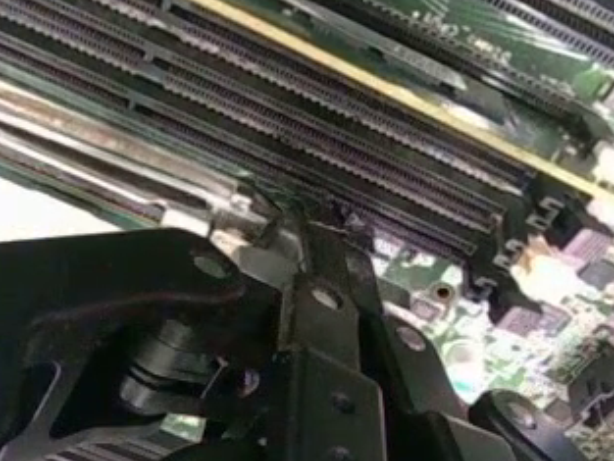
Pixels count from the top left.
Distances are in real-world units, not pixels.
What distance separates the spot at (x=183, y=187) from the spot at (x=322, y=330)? 57 millimetres
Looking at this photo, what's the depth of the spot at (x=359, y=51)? 132 millimetres
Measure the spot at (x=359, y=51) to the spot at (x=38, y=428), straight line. 79 millimetres
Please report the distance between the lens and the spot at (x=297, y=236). 141 millimetres
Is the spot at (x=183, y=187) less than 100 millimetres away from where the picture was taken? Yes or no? no
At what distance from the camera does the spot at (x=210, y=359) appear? 110 millimetres
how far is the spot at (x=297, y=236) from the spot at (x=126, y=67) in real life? 43 millimetres
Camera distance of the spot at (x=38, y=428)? 90 millimetres
